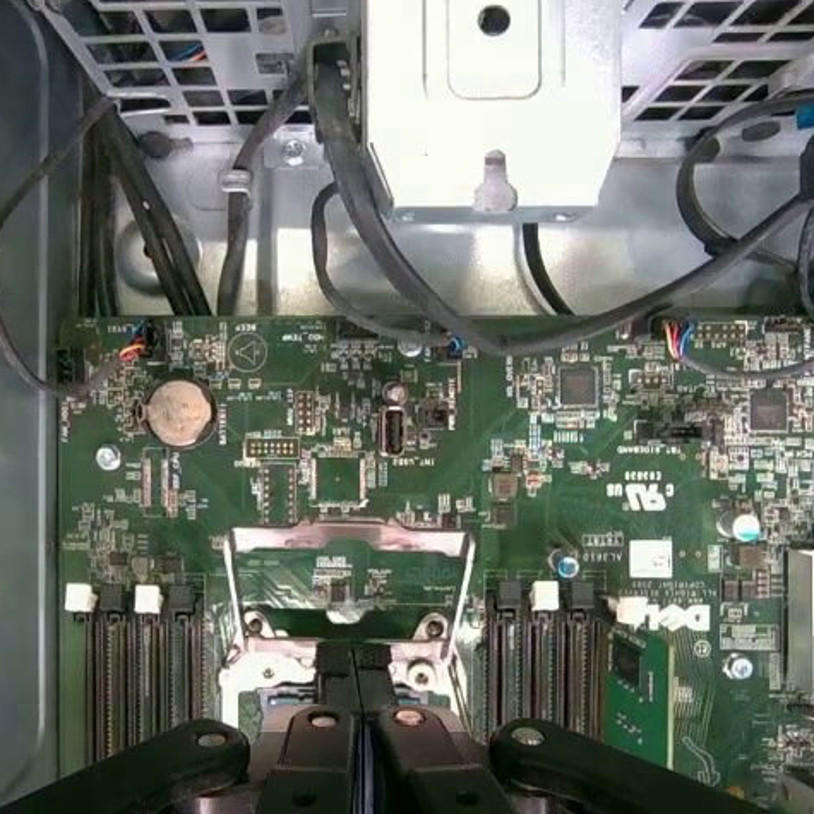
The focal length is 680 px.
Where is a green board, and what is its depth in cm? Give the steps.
Location: (598, 453)
Opposite edges: (59, 539), (783, 569)
Apparent span = √((783 − 59)² + (569 − 539)²) = 725 px
True span ≈ 22.5 cm
Distance = focal length × true span ÷ apparent span = 680 × 22.5 ÷ 725 = 21.1 cm
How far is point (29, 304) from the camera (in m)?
0.200
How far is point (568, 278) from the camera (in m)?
0.222
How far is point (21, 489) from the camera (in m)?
0.197
